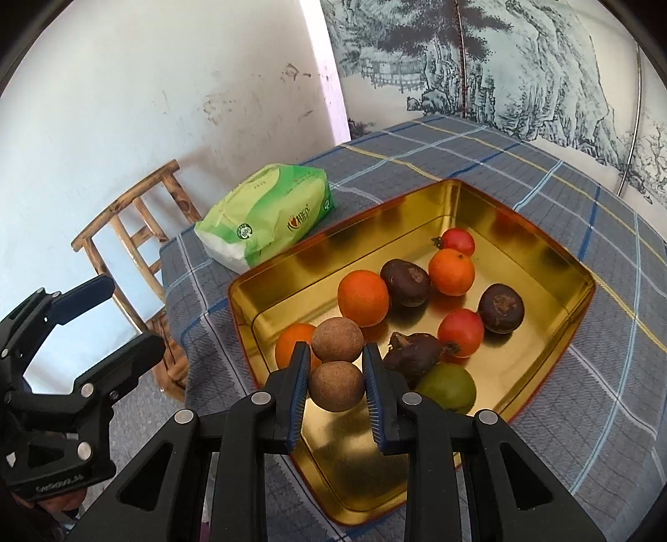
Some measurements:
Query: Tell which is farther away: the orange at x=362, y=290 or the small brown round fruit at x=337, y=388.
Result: The orange
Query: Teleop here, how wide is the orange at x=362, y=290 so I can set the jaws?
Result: 3.5 cm
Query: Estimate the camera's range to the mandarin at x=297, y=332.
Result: 16.2 cm
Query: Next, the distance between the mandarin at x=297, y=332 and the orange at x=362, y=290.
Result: 5.0 cm
